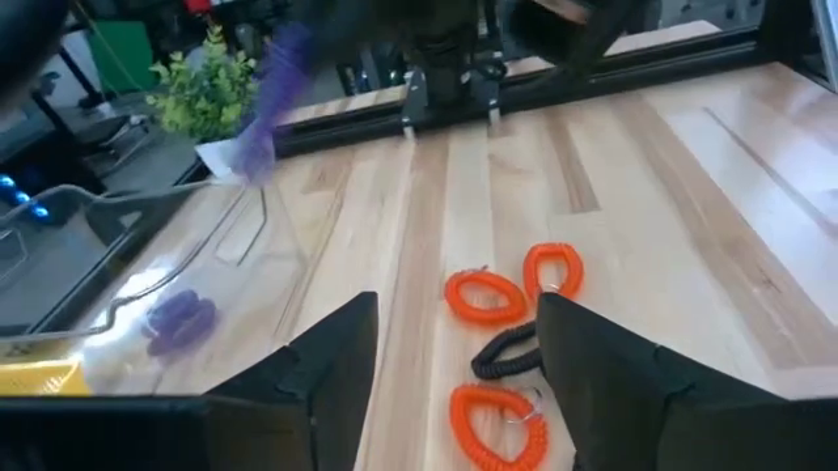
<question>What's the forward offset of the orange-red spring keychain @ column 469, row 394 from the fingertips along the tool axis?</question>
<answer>10.5 centimetres ahead.</answer>
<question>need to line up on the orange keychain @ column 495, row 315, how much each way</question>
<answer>Translate 3.9 centimetres to the right and 9.1 centimetres down.</answer>
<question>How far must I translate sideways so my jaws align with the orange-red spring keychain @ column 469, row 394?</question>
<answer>1.7 centimetres to the right.</answer>
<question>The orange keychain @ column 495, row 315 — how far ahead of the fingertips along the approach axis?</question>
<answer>Roughly 15.6 centimetres ahead of the tips.</answer>
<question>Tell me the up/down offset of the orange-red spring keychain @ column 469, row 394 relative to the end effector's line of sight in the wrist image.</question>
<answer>The orange-red spring keychain @ column 469, row 394 is 11.4 centimetres down.</answer>
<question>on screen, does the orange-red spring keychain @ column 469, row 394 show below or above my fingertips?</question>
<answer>The orange-red spring keychain @ column 469, row 394 appears below the fingertips in the photo.</answer>
